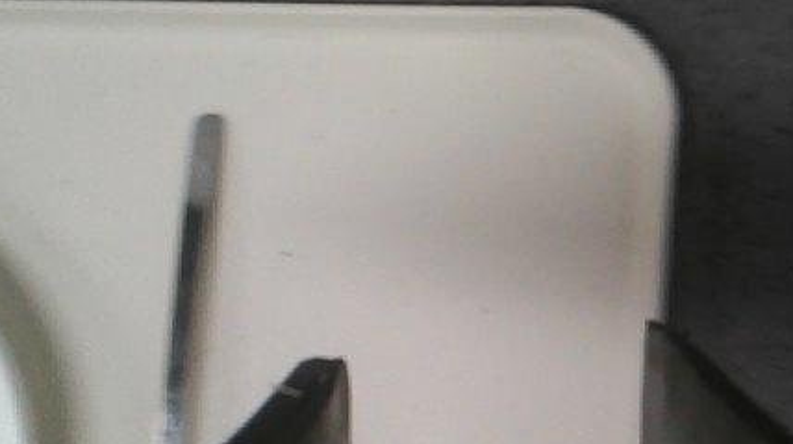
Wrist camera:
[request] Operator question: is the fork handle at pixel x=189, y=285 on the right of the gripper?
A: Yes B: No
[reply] B
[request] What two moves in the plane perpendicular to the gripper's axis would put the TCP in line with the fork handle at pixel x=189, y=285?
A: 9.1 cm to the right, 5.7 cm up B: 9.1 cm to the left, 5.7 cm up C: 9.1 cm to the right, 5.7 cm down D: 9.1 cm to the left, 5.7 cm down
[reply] D
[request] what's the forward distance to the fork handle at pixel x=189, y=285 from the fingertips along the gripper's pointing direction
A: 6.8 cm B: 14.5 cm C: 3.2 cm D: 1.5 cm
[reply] B
